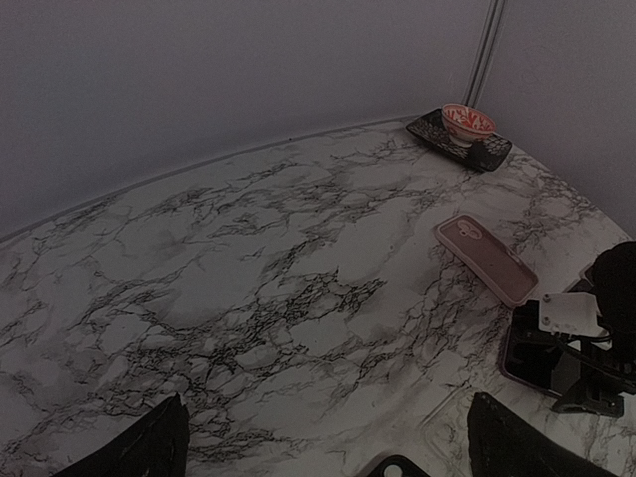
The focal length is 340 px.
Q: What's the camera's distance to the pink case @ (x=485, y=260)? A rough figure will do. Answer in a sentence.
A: By my estimate, the pink case @ (x=485, y=260) is 41 cm from the camera.
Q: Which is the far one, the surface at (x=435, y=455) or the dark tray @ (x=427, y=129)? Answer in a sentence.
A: Of the two, the surface at (x=435, y=455) and the dark tray @ (x=427, y=129), the farther is the dark tray @ (x=427, y=129).
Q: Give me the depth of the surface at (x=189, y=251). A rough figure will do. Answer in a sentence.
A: The surface at (x=189, y=251) has a depth from the camera of 38 cm.
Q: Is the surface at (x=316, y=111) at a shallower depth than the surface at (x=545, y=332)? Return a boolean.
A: False
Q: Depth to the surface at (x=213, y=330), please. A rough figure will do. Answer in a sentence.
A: From where the picture was taken, the surface at (x=213, y=330) is about 31 cm away.
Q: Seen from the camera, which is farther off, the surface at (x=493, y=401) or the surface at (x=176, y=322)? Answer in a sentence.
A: Comparing how far the surface at (x=493, y=401) and the surface at (x=176, y=322) are from the camera, the farther is the surface at (x=176, y=322).
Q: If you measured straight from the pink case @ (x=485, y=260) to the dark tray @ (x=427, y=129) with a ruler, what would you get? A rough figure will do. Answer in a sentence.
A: The distance of the pink case @ (x=485, y=260) from the dark tray @ (x=427, y=129) is about 35 cm.
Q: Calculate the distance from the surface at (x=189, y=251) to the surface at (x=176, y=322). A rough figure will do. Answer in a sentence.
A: Going straight from the surface at (x=189, y=251) to the surface at (x=176, y=322) covers 10 cm.
